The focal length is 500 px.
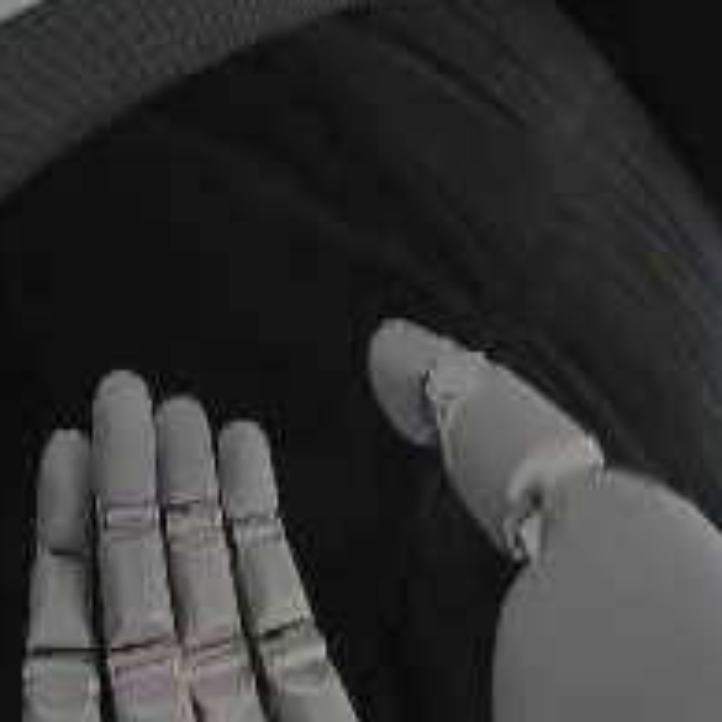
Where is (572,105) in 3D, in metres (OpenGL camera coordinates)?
(0.667, 0.703, -1.504)

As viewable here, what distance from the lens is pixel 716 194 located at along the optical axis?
207.1cm

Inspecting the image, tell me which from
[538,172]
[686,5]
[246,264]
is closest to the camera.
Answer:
[246,264]

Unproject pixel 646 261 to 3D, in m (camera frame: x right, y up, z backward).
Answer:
(0.851, 0.282, -1.367)

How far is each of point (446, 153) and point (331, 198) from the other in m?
0.332

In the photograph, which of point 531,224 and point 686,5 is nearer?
point 531,224

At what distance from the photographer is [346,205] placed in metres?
0.847

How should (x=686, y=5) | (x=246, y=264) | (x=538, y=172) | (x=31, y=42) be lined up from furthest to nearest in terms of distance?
(x=686, y=5)
(x=538, y=172)
(x=246, y=264)
(x=31, y=42)

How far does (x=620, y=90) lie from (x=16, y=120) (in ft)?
7.344

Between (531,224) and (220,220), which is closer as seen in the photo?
(220,220)

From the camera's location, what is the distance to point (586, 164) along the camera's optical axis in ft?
4.531

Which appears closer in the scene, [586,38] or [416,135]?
[416,135]

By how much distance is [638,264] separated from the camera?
4.356 ft

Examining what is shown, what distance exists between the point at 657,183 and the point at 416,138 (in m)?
1.219

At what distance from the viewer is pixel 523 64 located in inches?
56.28

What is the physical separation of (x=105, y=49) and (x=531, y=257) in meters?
0.957

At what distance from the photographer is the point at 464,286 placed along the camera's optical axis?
2.972ft

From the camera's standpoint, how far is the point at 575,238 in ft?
3.868

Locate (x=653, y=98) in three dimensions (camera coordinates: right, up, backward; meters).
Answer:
(1.313, 1.056, -2.012)

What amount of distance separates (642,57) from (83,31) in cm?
243.2

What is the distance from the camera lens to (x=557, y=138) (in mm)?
1338

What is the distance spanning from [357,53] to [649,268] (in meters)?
0.977

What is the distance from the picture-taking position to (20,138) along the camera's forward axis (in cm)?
21.2
